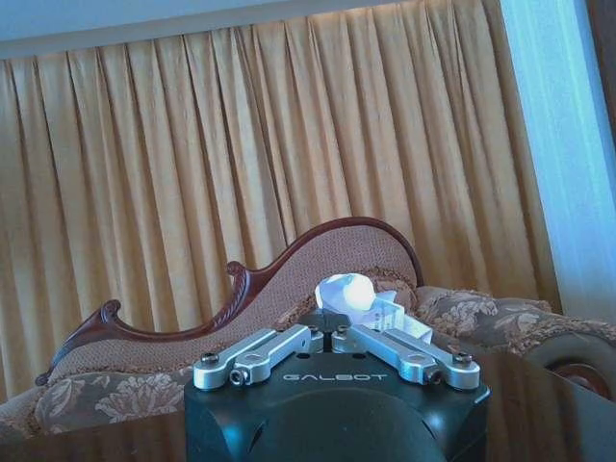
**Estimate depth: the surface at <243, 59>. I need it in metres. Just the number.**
2.189

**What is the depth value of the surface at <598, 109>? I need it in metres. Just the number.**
1.407

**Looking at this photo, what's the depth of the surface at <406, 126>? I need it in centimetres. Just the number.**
224.1

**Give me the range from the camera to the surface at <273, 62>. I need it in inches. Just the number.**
87.5

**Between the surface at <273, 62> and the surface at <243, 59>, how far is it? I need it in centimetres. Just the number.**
17.5

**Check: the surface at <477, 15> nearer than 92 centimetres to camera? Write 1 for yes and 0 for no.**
0

